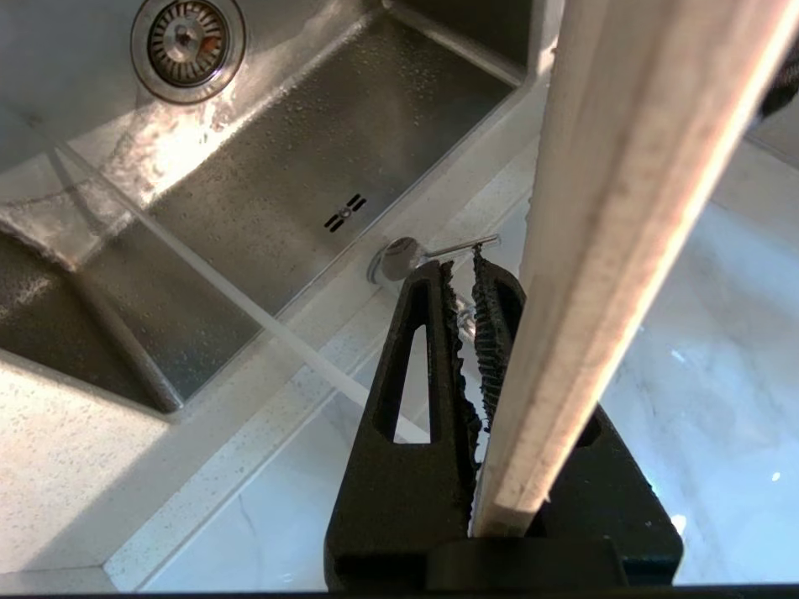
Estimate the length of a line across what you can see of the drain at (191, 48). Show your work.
True size ≈ 11.0 cm
Edges: (131, 48), (244, 48)
Size in pixels = 244 - 131 = 113 px
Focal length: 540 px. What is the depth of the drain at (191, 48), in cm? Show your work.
Depth = focal length · true size / size in pixels = 540 · 11.0 / 113 = 52.6 cm
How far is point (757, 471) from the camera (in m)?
0.514
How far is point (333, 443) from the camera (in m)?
0.568
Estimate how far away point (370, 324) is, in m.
0.591
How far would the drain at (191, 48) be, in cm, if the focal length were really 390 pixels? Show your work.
Depth = focal length · true size / size in pixels = 390 · 11.0 / 113 = 38.0 cm
